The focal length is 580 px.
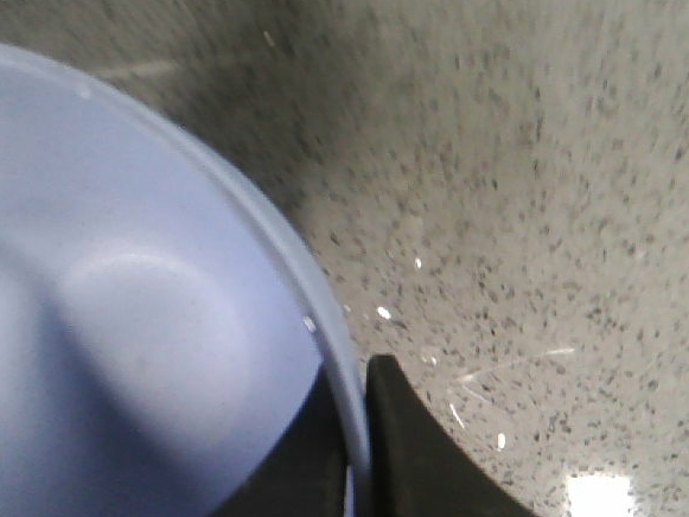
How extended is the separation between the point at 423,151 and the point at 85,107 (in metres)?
0.115

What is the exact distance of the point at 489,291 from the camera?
0.648 feet

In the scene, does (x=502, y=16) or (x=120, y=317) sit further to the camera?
(x=502, y=16)

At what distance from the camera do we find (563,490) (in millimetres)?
197

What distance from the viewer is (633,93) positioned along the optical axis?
18.8cm

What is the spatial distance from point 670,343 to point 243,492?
168 mm

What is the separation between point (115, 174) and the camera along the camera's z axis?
0.428ft

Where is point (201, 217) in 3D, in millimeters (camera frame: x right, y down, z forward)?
(-33, -10, 135)

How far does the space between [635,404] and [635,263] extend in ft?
0.153

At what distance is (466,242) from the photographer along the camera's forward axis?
0.198 meters

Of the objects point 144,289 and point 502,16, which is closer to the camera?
point 144,289

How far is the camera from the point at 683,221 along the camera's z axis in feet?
0.615

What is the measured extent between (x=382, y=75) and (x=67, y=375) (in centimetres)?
13.4

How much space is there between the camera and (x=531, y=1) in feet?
0.632

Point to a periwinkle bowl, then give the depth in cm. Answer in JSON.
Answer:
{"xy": [121, 329], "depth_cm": 15.2}

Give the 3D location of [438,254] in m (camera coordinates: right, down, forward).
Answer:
(0.032, -0.001, 0.199)

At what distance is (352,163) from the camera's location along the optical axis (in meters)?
0.202

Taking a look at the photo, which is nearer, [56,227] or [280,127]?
[56,227]
